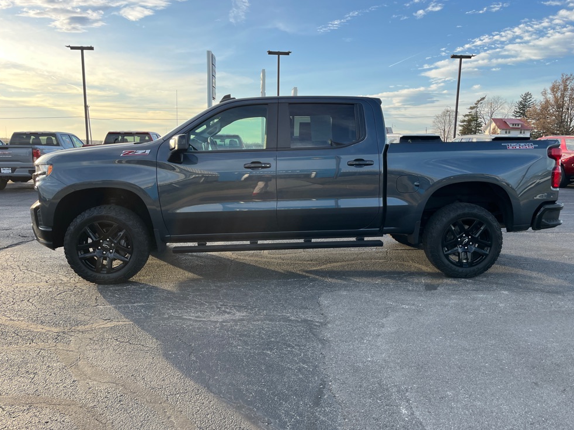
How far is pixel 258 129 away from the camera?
448 centimetres

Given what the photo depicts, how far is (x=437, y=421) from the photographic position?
2.23 meters

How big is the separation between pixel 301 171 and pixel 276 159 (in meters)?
0.29

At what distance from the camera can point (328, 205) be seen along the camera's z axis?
14.5 feet

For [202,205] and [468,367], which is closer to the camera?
[468,367]

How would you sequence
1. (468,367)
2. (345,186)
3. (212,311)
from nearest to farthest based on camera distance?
(468,367) < (212,311) < (345,186)

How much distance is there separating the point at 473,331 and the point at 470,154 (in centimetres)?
204

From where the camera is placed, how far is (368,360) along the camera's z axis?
2.86 meters

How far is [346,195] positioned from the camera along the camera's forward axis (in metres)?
4.40

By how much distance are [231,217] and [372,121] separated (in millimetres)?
1893

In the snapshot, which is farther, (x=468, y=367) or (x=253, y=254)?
(x=253, y=254)

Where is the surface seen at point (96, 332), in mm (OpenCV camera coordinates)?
(-1563, 961, 3338)

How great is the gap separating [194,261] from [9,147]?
10.5 m

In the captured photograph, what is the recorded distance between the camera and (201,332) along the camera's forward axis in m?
3.32

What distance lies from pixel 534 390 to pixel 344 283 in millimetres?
2176

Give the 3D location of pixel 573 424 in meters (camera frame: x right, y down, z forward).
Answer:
(1.56, 1.14, 2.20)

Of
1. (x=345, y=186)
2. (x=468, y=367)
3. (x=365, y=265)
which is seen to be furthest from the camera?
(x=365, y=265)

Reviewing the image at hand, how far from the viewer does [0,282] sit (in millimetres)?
4534

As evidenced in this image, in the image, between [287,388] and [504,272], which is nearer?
[287,388]

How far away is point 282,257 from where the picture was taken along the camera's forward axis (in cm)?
560

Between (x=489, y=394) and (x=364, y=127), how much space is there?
9.63 ft

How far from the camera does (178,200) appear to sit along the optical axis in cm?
430

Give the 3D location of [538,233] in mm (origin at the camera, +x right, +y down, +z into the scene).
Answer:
(4493, 322, 7211)
